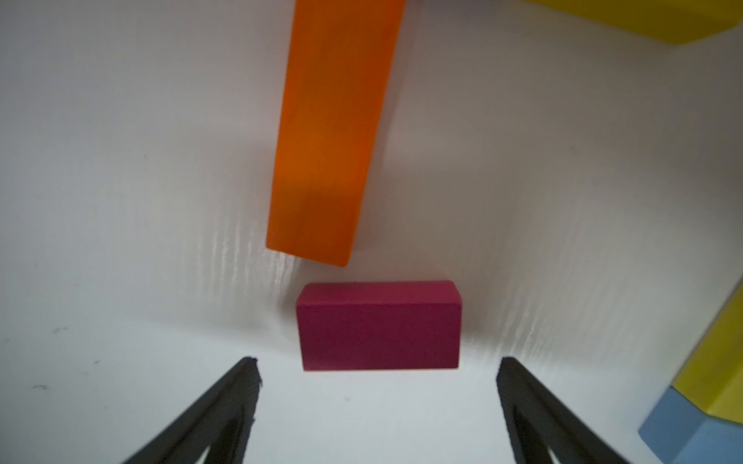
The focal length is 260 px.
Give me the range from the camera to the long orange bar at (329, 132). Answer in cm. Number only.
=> 8.2
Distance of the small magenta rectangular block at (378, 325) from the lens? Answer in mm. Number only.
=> 96
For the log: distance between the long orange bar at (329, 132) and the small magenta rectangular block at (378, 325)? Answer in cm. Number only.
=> 6.5
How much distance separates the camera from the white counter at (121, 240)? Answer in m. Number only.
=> 0.100
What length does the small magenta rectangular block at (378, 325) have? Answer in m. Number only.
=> 0.060
